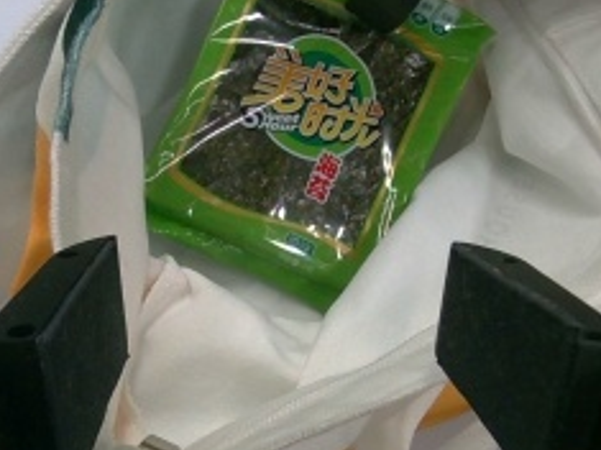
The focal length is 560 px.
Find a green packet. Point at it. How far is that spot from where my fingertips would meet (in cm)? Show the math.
Where the fingertips would meet: at (270, 270), depth: about 10.8 cm
Green packet: at (287, 159), depth: about 23.1 cm
Forward = object depth - fingertip depth = 23.1 - 10.8 = 12.3 cm
Right of the fingertips: about 1.3 cm
Down from the fingertips: about -5.1 cm
Total distance = sqrt(forward^2 + right^2 + down^2) = sqrt(12.3^2 + 1.3^2 + (-5.1)^2) = 13.4 cm
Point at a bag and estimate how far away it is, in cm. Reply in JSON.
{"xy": [551, 170], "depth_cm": 22.8}
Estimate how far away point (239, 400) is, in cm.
18.3
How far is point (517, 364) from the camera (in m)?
0.09
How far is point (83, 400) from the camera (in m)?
0.09
